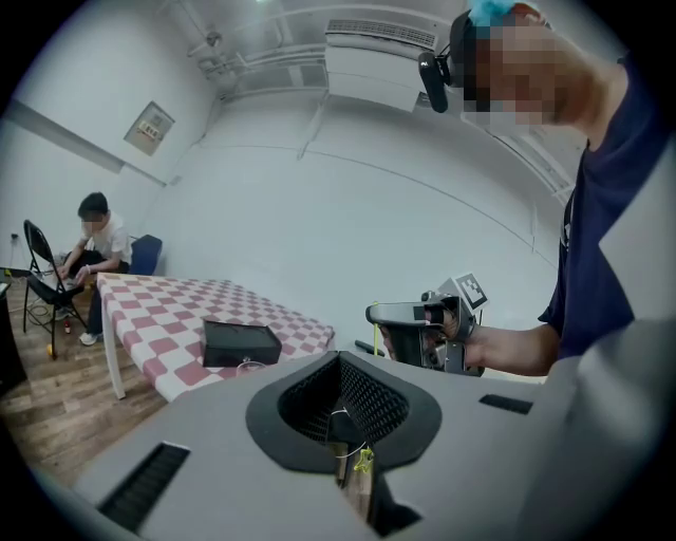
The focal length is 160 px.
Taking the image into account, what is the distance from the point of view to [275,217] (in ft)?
4.12

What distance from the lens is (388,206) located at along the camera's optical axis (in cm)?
120.2

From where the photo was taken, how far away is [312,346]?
739 millimetres

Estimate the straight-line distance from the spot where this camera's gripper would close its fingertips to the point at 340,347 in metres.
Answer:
1.19

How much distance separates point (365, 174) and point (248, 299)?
1.36m

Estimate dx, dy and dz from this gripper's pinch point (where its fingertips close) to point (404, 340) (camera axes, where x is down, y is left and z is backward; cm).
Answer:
(5.1, -9.1, -10.7)

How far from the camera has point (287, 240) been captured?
123.6 cm

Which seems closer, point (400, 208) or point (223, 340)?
point (223, 340)

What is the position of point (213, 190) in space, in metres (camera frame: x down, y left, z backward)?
(-0.853, 1.312, -1.335)

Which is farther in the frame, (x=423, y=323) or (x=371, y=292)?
(x=371, y=292)

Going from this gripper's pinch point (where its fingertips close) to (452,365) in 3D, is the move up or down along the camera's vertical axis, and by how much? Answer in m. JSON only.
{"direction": "down", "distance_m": 0.072}

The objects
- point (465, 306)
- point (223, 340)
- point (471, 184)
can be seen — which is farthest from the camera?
point (471, 184)

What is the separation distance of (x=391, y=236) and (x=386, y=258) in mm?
181

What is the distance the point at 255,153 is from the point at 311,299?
5.231 feet

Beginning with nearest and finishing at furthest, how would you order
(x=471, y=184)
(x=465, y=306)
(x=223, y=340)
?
1. (x=465, y=306)
2. (x=223, y=340)
3. (x=471, y=184)

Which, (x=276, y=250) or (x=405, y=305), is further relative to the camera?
(x=276, y=250)

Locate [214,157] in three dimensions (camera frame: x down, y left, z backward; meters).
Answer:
(-1.352, 1.463, -1.382)

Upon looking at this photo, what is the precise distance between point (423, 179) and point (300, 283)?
4.550 feet

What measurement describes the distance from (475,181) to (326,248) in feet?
5.34

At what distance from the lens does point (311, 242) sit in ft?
4.01

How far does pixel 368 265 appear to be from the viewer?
1183 millimetres

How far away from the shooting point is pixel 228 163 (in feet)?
4.44

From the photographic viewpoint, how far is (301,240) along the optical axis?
1228 mm

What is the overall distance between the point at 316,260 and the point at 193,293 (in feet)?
2.74

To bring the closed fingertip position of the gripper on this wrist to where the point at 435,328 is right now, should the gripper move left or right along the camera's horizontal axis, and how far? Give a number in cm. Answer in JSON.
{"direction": "right", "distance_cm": 13.1}

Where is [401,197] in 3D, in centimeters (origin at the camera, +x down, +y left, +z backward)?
(-61.4, -53.2, -120.0)

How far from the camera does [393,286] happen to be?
1162 mm
